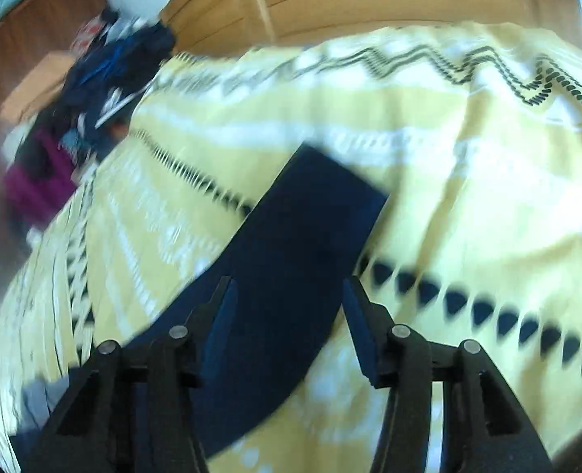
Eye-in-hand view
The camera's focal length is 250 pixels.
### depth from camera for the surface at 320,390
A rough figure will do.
15 cm.

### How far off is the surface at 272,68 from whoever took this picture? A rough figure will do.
35 cm.

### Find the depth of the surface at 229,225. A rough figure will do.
28 cm.

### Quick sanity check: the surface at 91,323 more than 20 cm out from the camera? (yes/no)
Yes.

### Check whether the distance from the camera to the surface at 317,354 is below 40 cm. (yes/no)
Yes.

